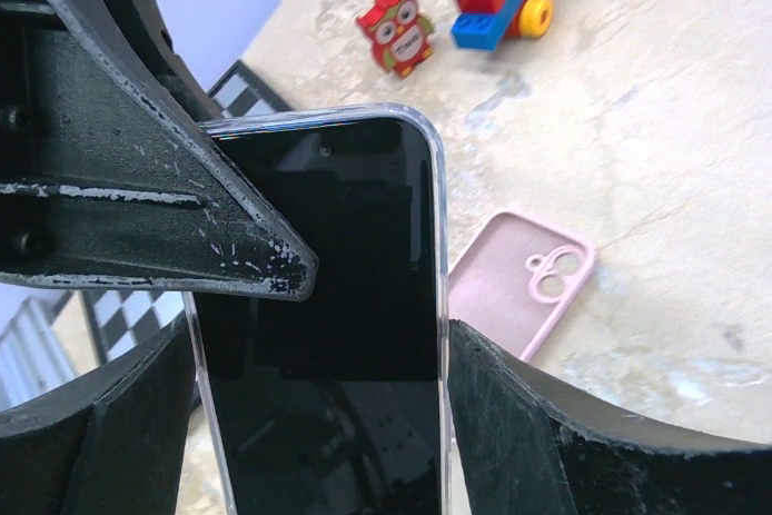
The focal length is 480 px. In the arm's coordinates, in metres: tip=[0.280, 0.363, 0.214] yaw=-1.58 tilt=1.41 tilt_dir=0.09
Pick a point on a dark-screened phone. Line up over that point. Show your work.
Dark-screened phone: pixel (325, 334)
Going straight down, the gripper lands at: (321, 359)
Gap right in the image ≈ 0.011 m
Gap up in the image ≈ 0.000 m
Image right, in the arm's axes = (cos(yaw), sin(yaw)) = (cos(-1.58), sin(-1.58)) = (-0.009, -1.000)
Image up, in the arm's axes = (-sin(yaw), cos(yaw)) = (1.000, -0.009)
Move = gap right × image right + gap up × image up = 0.011 × (-0.009, -1.000) + 0.000 × (1.000, -0.009) = (0.000, -0.011) m
New position = tip + move = (0.280, 0.363) + (0.000, -0.011) = (0.280, 0.352) m
Distance to move = √(0.000² + (-0.011)²) = 0.011 m
Lined up to begin with (within 0.02 m)? 0.011 < 0.02, so yes
